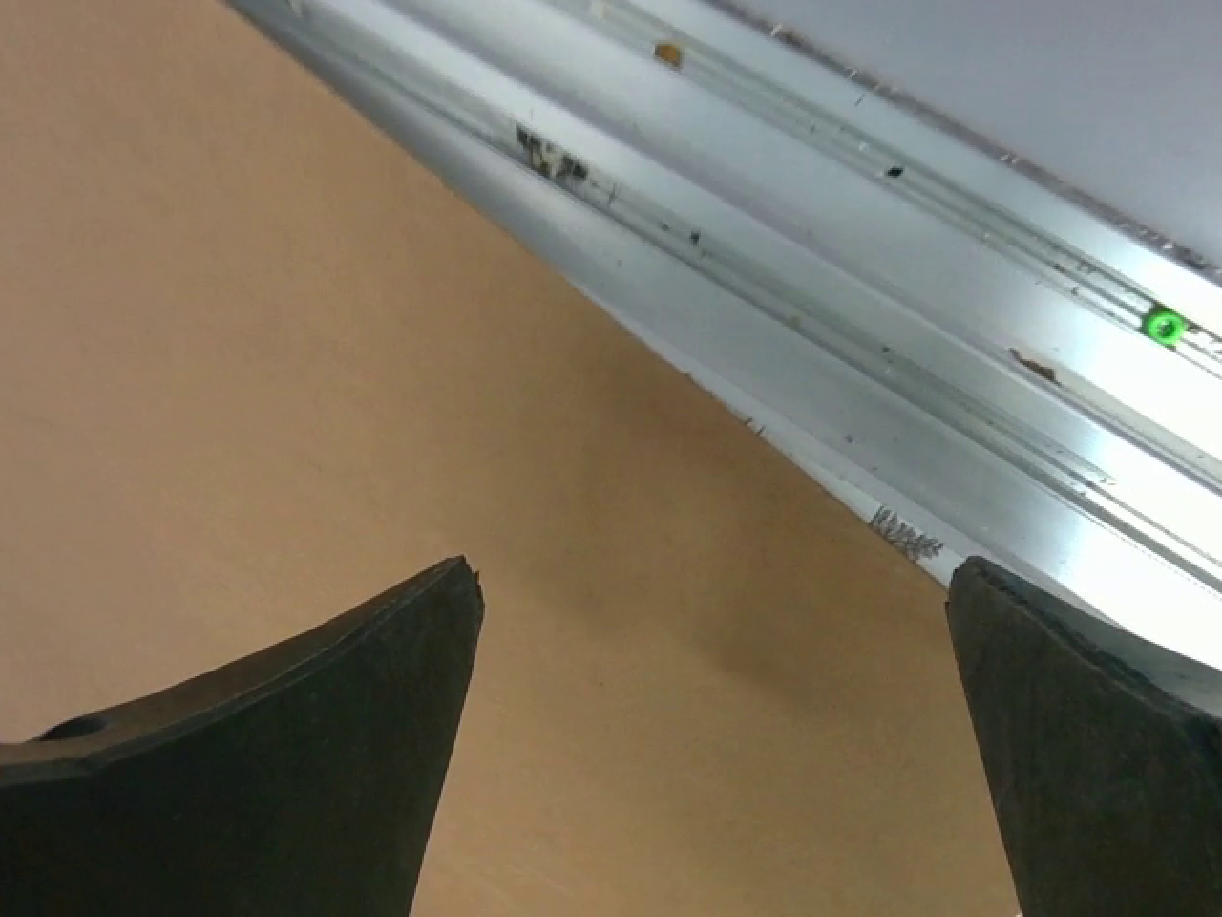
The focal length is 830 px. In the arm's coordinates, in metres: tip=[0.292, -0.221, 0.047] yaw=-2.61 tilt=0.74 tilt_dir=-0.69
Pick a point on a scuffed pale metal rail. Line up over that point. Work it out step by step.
Scuffed pale metal rail: pixel (1068, 419)
Going straight down, the gripper lands at: (766, 514)
Offset right in the image ≈ 0.065 m
Offset up in the image ≈ 0.021 m
Image right, in the arm's axes = (cos(yaw), sin(yaw)) = (cos(-2.61), sin(-2.61)) = (-0.862, -0.507)
Image up, in the arm's axes = (-sin(yaw), cos(yaw)) = (0.507, -0.862)
Move = offset right * image right + offset up * image up = 0.065 * (-0.862, -0.507) + 0.021 * (0.507, -0.862) = (-0.045, -0.051) m
Goal = tip + move = (0.292, -0.221) + (-0.045, -0.051) = (0.247, -0.272) m
Distance to move = sqrt((-0.045)^2 + (-0.051)^2) = 0.068 m
Lined up to begin with (within 0.02 m)? 0.068 >= 0.02, so no
